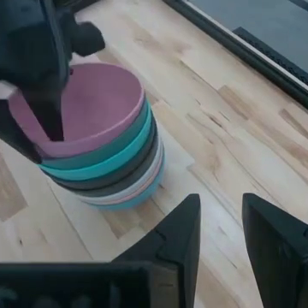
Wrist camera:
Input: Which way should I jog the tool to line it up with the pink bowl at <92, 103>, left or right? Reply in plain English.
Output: The pink bowl at <92, 103> is positioned to the gripper's left.
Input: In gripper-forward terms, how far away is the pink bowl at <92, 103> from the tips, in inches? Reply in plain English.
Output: The remaining forward travel before the fingers are even with the pink bowl at <92, 103> is 10.4in.
